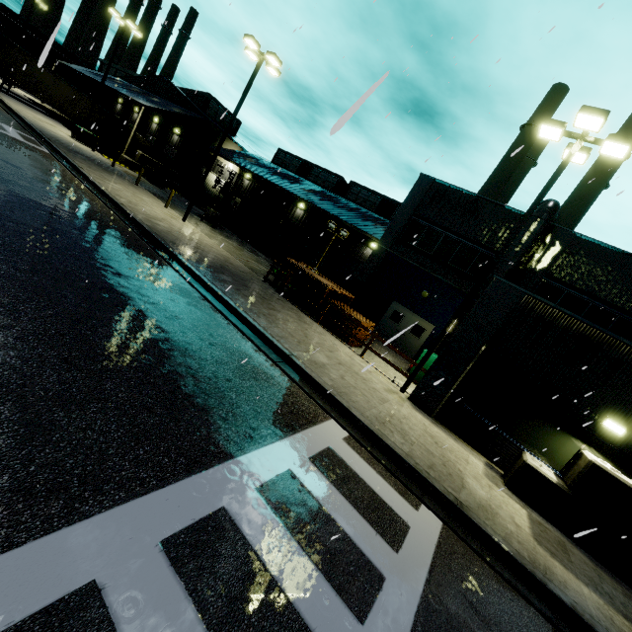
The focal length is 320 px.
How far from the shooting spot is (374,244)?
28688 mm

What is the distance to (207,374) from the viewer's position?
6.09 metres

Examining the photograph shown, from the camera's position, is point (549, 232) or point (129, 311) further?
point (549, 232)

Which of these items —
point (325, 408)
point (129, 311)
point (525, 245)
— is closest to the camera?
point (129, 311)

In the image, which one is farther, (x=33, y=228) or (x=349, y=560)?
(x=33, y=228)

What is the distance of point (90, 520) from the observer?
289 centimetres

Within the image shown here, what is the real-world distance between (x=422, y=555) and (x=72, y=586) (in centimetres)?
456

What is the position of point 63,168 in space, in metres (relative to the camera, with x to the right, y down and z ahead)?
(-12.11, -7.08, 15.16)

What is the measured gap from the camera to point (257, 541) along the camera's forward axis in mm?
3594

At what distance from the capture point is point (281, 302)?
45.3 ft

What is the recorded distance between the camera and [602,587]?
657cm

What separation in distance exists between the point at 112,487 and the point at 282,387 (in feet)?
14.0

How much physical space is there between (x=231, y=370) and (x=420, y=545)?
180 inches

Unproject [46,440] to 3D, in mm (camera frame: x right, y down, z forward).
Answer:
(-2821, 1309, 3312)

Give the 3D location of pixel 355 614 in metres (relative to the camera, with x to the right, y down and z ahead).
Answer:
(0.43, 3.27, 3.46)

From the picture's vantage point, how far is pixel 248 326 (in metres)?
9.30

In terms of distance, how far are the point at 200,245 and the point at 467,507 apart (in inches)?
565

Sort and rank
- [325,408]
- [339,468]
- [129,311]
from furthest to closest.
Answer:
1. [325,408]
2. [129,311]
3. [339,468]

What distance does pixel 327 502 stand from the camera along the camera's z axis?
4.77 metres

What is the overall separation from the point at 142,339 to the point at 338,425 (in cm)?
445

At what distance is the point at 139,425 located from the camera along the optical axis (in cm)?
414

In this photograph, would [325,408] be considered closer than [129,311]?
No

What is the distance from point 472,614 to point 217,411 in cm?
466
